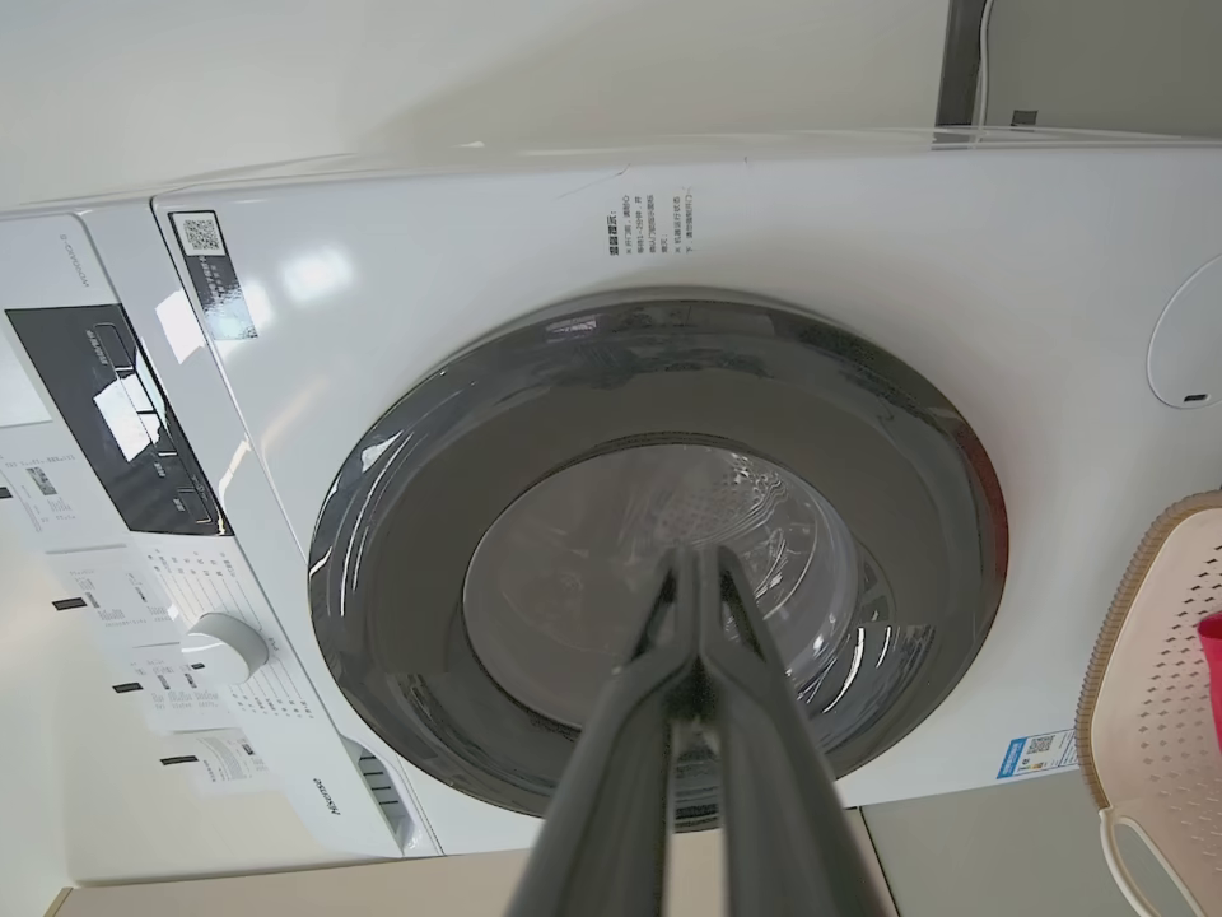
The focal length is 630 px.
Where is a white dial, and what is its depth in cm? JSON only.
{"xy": [225, 651], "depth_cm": 47.7}
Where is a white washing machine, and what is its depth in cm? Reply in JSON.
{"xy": [876, 358], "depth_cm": 36.3}
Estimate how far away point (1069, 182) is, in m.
0.369
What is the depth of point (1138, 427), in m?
0.460
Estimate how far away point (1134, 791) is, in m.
0.492
